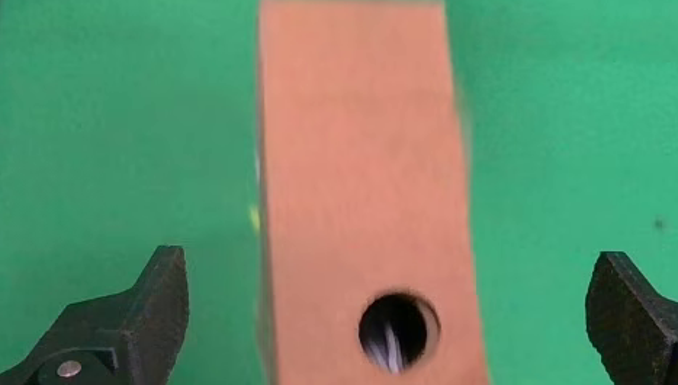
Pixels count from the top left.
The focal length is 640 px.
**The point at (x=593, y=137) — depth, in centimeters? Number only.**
44.0

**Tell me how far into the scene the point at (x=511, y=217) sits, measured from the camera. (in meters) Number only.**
0.420

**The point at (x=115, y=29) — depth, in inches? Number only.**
17.3

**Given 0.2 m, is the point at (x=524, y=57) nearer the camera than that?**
Nope.

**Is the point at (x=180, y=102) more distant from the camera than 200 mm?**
Yep.

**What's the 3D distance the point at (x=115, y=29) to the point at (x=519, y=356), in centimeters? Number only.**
34.4

